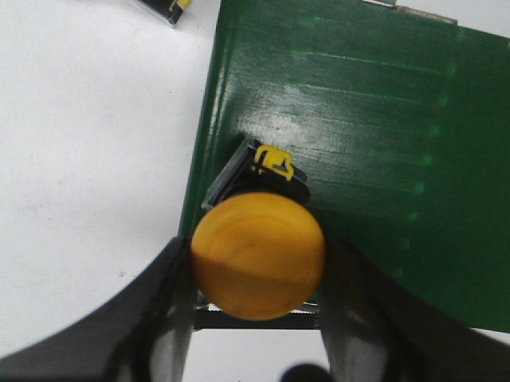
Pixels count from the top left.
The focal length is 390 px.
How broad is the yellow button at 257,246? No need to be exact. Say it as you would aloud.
Thirty-nine millimetres

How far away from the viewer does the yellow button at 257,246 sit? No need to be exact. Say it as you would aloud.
One hundred twelve millimetres

